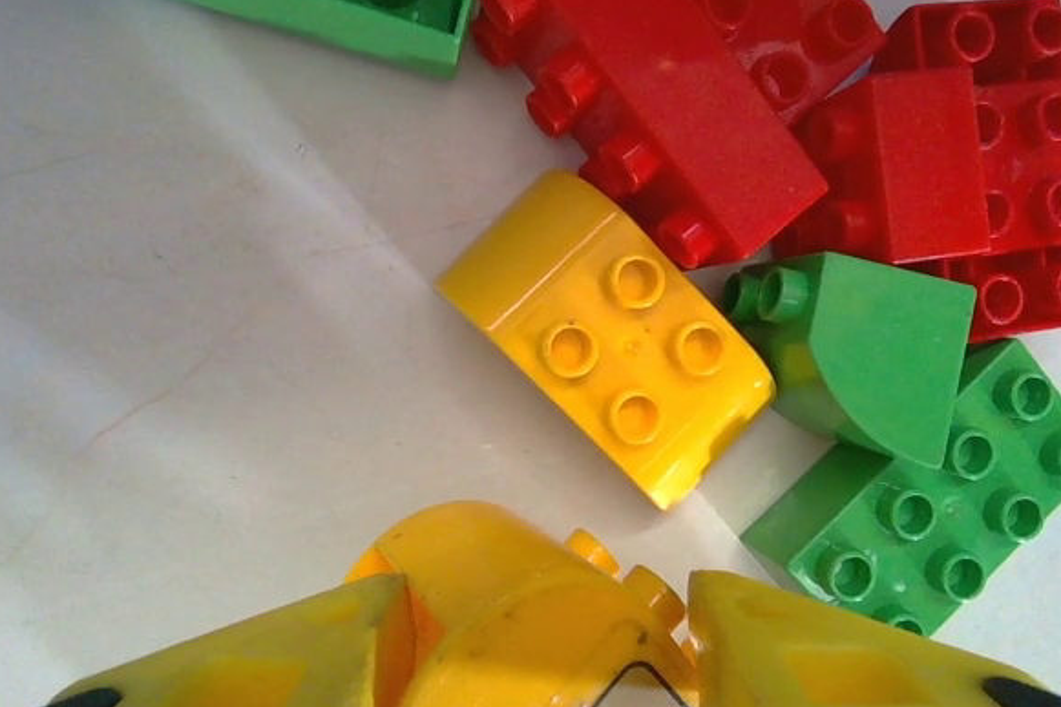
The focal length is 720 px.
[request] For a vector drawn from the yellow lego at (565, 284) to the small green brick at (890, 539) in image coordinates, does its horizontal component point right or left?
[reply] right
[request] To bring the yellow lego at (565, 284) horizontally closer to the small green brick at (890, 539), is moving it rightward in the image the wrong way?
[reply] no
